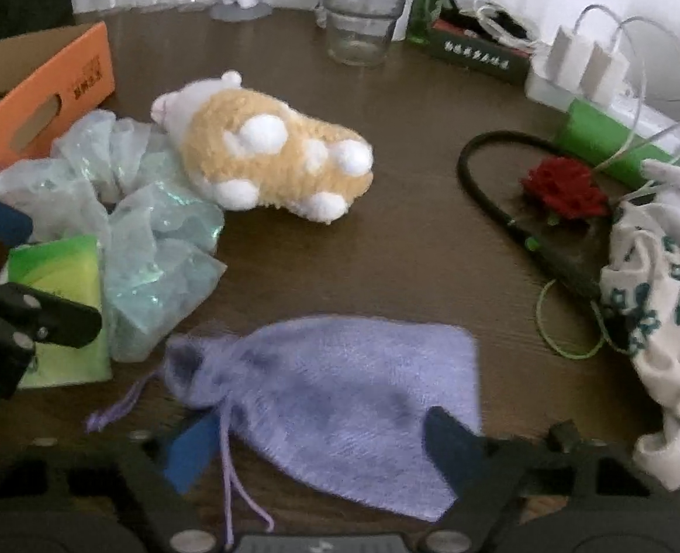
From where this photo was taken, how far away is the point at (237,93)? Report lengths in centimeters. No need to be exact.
About 19 centimeters from the camera.
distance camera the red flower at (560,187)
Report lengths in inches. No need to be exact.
Depth: 10 inches.
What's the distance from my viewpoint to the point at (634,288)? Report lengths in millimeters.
204 millimeters or so.
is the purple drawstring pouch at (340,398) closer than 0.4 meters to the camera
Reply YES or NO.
YES
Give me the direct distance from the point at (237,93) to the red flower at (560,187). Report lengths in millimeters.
Around 204 millimeters, point to point.
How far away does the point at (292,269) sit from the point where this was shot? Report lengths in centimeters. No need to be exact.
The camera is 23 centimeters from the point at (292,269).
